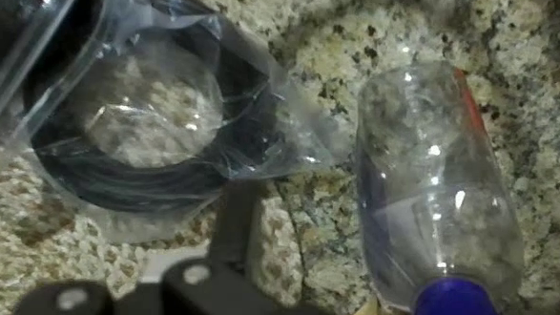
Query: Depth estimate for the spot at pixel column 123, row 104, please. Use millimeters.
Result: 388
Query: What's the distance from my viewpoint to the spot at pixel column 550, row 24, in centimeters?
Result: 36.1
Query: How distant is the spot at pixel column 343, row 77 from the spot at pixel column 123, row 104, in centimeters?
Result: 12.2
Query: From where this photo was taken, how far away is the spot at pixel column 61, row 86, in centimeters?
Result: 36.9
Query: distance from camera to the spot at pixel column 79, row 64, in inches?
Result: 14.3
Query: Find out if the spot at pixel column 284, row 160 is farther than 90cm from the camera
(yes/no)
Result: no
